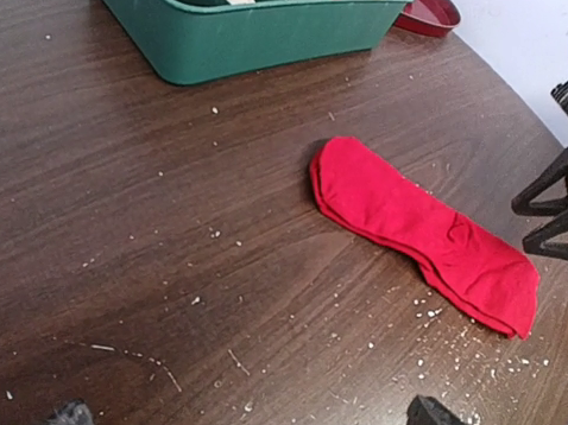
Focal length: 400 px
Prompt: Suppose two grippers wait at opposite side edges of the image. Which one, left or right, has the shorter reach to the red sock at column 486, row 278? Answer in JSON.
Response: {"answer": "right"}

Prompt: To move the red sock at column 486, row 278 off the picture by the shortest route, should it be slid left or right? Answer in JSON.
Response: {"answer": "right"}

